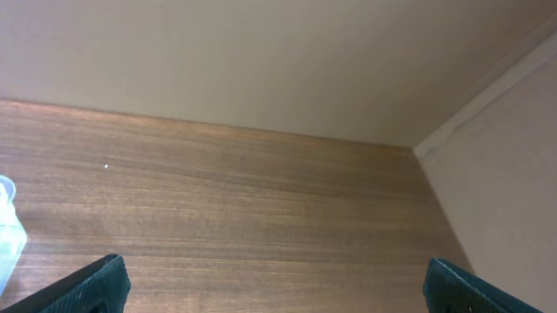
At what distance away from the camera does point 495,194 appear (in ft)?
1.788

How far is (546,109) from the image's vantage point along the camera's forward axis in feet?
1.596

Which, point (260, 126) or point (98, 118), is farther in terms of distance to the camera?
point (260, 126)

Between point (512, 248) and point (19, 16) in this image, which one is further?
point (512, 248)

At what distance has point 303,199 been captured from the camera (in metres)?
0.515

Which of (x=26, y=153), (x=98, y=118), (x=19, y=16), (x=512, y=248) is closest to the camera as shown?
(x=19, y=16)

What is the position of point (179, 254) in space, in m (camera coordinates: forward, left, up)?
(0.391, 0.128, -0.126)

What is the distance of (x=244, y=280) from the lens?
399 millimetres

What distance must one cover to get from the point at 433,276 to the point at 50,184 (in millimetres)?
449

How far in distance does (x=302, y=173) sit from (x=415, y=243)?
236 mm

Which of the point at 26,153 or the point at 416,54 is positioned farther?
the point at 416,54

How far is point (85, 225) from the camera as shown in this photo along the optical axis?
372 mm

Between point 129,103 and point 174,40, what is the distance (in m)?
0.142

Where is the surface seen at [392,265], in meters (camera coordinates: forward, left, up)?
(0.497, -0.186, -0.177)

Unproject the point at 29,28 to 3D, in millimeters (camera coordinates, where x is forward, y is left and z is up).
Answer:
(365, 301, 155)

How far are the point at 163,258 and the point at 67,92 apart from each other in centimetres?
28.5

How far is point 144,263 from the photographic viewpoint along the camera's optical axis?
37.0cm

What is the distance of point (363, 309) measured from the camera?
433 millimetres

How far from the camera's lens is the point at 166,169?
45.8 cm

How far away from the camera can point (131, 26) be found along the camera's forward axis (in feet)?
1.249

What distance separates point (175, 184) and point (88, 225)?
0.395 feet

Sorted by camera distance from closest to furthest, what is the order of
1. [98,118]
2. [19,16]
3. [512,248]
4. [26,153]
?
[19,16]
[26,153]
[98,118]
[512,248]

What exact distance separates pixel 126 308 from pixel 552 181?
2.043 feet
